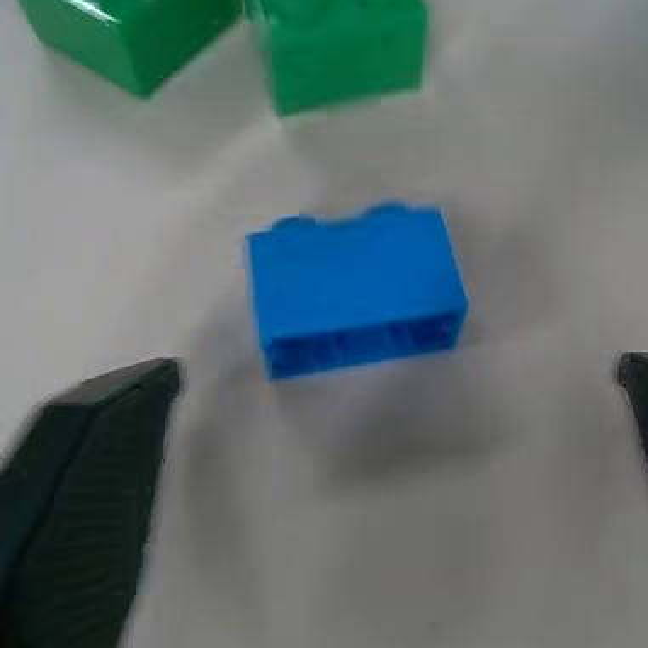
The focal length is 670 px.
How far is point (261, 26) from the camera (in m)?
0.126
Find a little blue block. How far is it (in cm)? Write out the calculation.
Location: (354, 289)
Edge pixels: (253, 304), (459, 267)
Apparent span = √((459 − 253)² + (304 − 267)²) = 209 px
Actual span ≈ 3.2 cm
Depth = focal length × actual span ÷ apparent span = 670 × 3.2 ÷ 209 = 10.3 cm
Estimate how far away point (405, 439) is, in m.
0.110
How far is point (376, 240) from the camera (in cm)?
10.5
